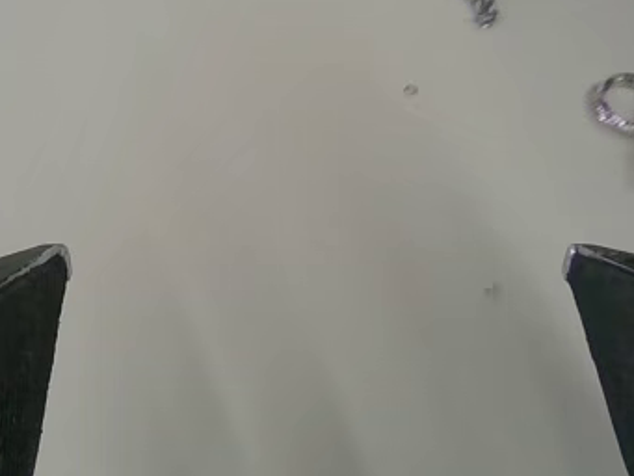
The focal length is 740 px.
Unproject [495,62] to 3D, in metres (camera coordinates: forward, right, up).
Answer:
(0.200, 0.048, 0.047)

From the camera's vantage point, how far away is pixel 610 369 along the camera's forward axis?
0.094 meters

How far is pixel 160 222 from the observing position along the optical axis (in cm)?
17.4

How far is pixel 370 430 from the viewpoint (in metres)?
0.154

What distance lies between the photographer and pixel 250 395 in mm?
156

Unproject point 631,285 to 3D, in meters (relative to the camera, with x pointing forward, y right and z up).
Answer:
(0.088, 0.036, -0.005)

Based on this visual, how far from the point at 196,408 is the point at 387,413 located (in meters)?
0.040

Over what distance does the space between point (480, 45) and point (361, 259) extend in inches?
2.91

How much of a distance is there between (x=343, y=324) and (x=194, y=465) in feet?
0.142

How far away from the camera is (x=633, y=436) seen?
0.089m

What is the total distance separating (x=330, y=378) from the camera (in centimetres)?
15.8

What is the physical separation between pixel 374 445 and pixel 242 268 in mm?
48

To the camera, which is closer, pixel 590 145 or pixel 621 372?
pixel 621 372

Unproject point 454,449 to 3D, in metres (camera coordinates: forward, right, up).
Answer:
(0.151, 0.027, -0.042)

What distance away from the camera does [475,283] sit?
0.553ft

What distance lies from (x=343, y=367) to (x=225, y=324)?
0.089 feet

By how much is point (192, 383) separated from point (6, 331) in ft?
0.277

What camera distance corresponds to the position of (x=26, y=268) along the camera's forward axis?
0.277 ft

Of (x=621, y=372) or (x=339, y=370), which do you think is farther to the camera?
(x=339, y=370)

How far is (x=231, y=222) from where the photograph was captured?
175 mm
